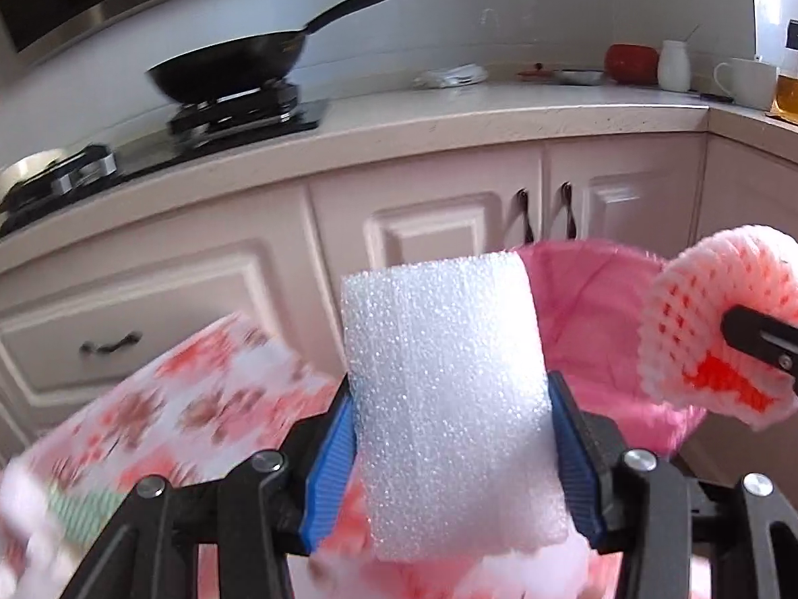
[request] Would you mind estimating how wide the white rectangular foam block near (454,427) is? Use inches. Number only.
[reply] 2.0
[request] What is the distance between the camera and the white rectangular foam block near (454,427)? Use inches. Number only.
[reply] 4.0
